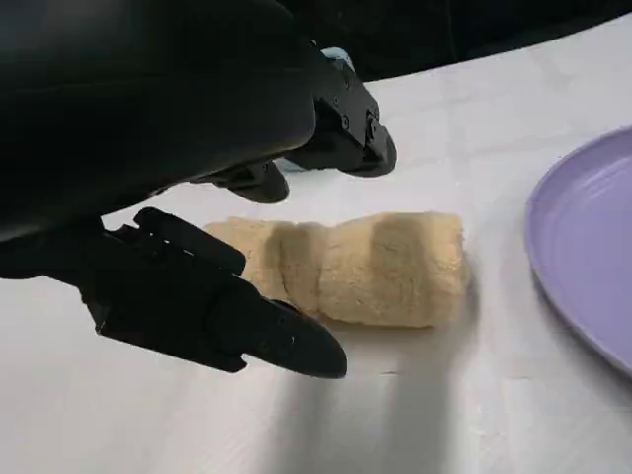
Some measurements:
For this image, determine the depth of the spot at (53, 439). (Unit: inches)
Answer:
9.7
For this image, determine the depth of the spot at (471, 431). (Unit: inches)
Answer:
6.8
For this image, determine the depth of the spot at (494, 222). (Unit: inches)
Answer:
10.2
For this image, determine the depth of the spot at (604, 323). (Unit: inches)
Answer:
7.1
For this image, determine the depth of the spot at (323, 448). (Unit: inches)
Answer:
7.5
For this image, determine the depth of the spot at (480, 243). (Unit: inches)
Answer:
9.8
